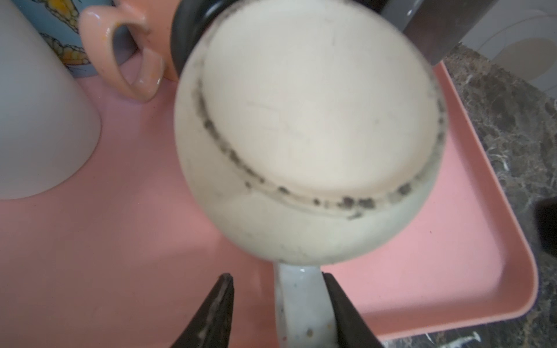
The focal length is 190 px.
The correct sideways move for the gripper to avoid the cream ceramic mug at (146, 16) is to the right.
To avoid the pink tray at (115, 255), the gripper should sidestep right.
the on-screen vertical direction for getting the cream ceramic mug at (146, 16) to the pink tray at (115, 255) is down
